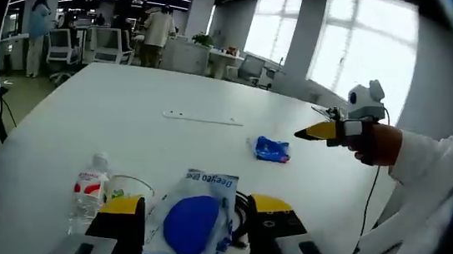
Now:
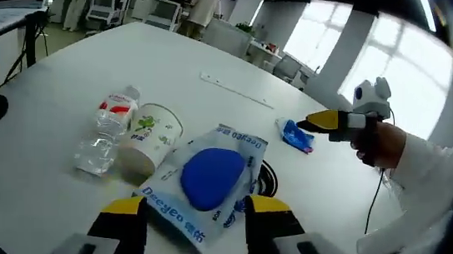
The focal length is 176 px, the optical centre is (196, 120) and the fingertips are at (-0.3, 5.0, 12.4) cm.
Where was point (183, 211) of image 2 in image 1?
out of view
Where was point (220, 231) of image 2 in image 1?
out of view
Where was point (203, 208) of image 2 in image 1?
out of view
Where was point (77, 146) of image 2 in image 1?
[67, 222]
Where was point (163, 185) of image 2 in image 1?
[149, 245]
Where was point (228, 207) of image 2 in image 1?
[211, 250]
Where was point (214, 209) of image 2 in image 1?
out of view
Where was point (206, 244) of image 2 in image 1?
out of view
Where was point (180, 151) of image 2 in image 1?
[157, 208]
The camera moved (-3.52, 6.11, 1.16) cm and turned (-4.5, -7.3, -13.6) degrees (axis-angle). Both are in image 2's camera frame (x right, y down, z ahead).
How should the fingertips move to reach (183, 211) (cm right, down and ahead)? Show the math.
Match in image 1: out of view, so can't triangulate
Depth ≈ 18.3 cm
Right of the camera ≈ -1.5 cm
Down from the camera ≈ 10.5 cm
Offset = (right, down, depth) − fingertips = (-1.5, 10.5, 18.3) − (-0.3, 5.0, 12.4) = (-1.2, 5.5, 5.9) cm
Between the fingers? no
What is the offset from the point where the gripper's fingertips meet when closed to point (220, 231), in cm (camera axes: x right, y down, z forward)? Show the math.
Match in image 1: out of view, so can't triangulate
Depth ≈ 17.3 cm
Right of the camera ≈ 2.8 cm
Down from the camera ≈ 12.8 cm
Offset = (right, down, depth) − fingertips = (2.8, 12.8, 17.3) − (-0.3, 5.0, 12.4) = (3.1, 7.8, 4.9) cm
Between the fingers? no
